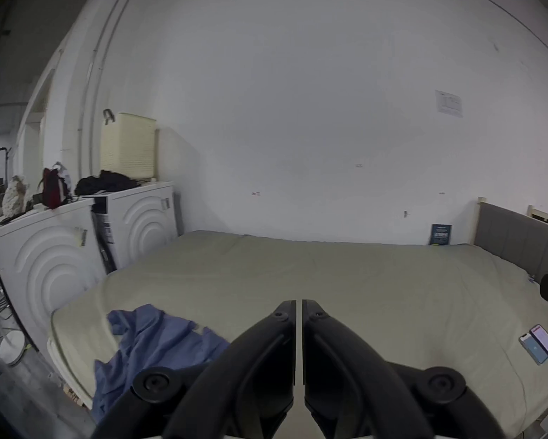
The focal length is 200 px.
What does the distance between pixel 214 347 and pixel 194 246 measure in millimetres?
742

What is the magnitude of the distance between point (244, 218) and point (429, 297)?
120.2cm

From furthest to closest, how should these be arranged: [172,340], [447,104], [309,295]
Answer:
[447,104] > [309,295] > [172,340]

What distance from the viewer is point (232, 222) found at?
57.22 inches

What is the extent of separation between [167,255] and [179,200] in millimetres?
707

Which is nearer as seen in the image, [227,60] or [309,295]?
[309,295]

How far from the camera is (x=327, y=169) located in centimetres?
117.1

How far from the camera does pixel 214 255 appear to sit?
39.25 inches

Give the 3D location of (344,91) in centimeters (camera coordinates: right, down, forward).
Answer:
(41.7, -79.6, 101.6)

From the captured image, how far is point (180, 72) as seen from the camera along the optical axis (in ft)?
4.192

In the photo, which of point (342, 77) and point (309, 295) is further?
point (342, 77)

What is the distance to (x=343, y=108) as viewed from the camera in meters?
1.046

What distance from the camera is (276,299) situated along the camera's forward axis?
64.9cm

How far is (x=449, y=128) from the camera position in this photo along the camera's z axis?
33.59 inches

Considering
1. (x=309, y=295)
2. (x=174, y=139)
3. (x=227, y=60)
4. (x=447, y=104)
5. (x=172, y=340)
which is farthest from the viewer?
(x=174, y=139)

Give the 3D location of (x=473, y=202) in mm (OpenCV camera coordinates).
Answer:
(1369, -113, 899)

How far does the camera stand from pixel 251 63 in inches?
44.12

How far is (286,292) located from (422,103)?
4.414 feet

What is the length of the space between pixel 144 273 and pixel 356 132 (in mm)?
1356

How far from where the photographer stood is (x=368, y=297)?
61.9cm

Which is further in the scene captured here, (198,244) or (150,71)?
(150,71)

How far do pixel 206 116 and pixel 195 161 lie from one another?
13.70 inches

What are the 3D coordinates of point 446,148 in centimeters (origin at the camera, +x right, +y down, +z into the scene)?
(109.4, -45.7, 89.5)
